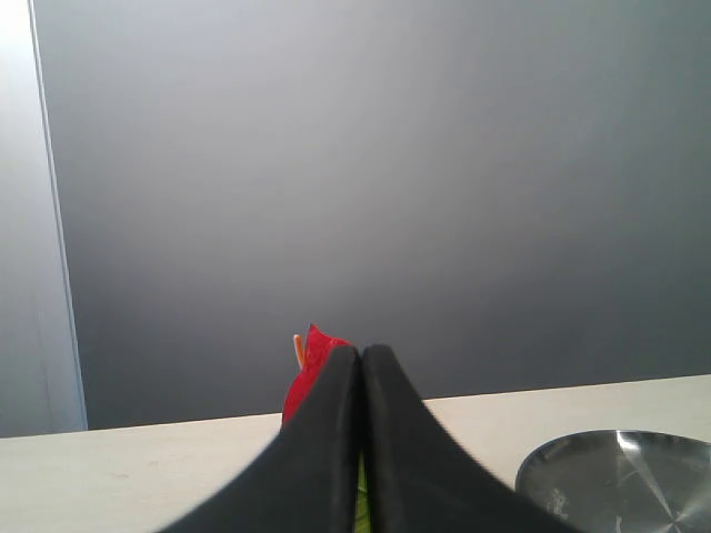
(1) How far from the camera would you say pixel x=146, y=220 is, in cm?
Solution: 68.3 cm
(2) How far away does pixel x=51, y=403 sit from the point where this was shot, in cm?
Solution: 71.6 cm
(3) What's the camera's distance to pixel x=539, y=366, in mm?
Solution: 787 mm
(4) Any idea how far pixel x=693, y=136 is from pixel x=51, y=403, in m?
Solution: 0.918 m
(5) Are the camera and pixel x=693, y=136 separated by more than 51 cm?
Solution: yes
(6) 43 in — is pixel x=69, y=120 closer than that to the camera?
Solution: yes
